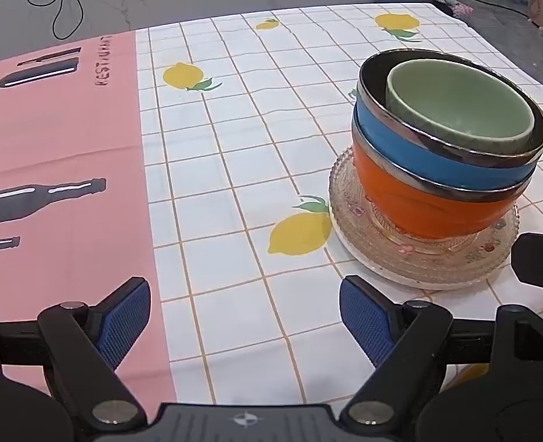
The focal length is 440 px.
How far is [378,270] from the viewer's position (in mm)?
268

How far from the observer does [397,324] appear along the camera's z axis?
0.10 m

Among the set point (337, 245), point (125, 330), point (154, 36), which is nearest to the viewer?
point (125, 330)

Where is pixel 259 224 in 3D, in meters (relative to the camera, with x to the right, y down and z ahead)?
(-0.009, 0.003, 0.321)

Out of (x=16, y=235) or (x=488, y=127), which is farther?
(x=16, y=235)

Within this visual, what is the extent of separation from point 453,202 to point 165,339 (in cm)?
18.2

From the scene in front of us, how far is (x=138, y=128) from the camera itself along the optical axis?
40.5 cm

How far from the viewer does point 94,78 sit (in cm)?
47.7

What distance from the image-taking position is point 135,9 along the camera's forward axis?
1379 millimetres

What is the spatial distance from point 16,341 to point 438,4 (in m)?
1.88

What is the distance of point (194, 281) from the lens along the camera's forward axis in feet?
0.93

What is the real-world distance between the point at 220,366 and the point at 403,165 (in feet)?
0.49

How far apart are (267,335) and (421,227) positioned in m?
0.11

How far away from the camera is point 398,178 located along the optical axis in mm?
225

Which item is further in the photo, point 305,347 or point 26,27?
point 26,27

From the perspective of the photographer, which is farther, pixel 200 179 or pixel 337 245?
pixel 200 179

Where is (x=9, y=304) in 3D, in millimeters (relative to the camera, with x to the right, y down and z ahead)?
(-181, 63, 262)

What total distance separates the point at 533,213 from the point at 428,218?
163mm

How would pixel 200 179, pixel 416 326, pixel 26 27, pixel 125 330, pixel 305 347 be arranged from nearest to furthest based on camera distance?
pixel 416 326 → pixel 125 330 → pixel 305 347 → pixel 200 179 → pixel 26 27

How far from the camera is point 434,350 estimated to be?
0.267 feet

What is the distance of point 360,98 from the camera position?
0.776 feet

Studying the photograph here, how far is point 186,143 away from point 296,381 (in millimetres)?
241

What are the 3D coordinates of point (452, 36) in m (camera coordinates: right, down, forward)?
(0.280, -0.271, 0.578)
